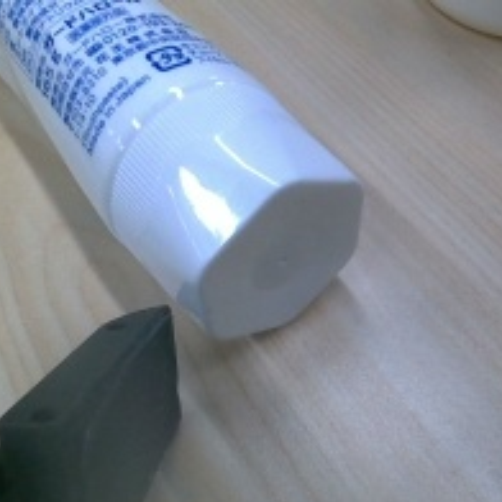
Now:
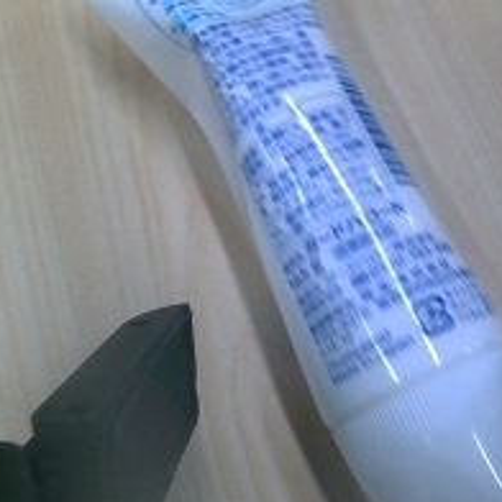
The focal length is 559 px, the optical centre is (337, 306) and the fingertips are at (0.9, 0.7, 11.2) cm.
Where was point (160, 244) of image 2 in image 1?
out of view
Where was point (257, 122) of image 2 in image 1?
out of view
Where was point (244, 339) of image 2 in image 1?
[54, 230]
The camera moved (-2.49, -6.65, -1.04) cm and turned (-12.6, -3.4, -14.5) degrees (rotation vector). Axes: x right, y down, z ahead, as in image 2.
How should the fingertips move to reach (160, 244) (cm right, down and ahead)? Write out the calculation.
In image 1: out of view, so can't triangulate
Depth ~ 13.7 cm
Right of the camera = (x - centre x) * depth / focal length = (160 - 337) * 13.7 / 559 = -4.3 cm
Down from the camera = (y - centre y) * depth / focal length = (244 - 306) * 13.7 / 559 = -1.5 cm
Offset = (right, down, depth) - fingertips = (-4.3, -1.5, 13.7) - (0.9, 0.7, 11.2) = (-5.2, -2.2, 2.5) cm
Between the fingers? no
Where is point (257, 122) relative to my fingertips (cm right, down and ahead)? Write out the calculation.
In image 1: out of view, so can't triangulate
Depth ~ 10.2 cm
Right of the camera = (x - centre x) * depth / focal length = (257 - 337) * 10.2 / 559 = -1.5 cm
Down from the camera = (y - centre y) * depth / focal length = (122 - 306) * 10.2 / 559 = -3.4 cm
Offset = (right, down, depth) - fingertips = (-1.5, -3.4, 10.2) - (0.9, 0.7, 11.2) = (-2.4, -4.1, -1.0) cm
Between the fingers? no
